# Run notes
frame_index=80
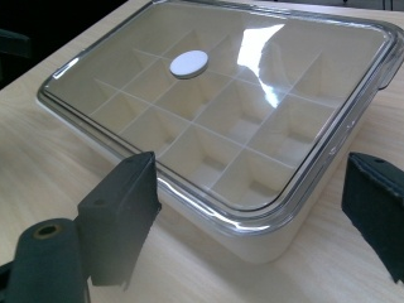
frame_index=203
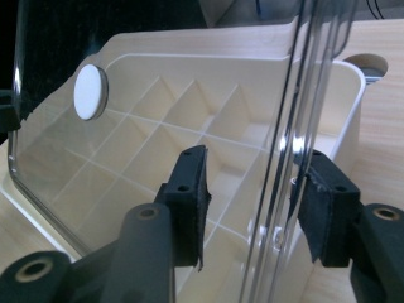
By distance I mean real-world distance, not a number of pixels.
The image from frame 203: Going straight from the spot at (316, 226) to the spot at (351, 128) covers 10.7 cm.
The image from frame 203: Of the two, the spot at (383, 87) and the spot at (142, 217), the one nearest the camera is the spot at (142, 217).
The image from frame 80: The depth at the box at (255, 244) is 15.8 cm.
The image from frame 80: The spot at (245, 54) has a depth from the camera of 30.7 cm.
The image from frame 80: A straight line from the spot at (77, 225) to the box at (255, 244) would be 11.4 cm long.
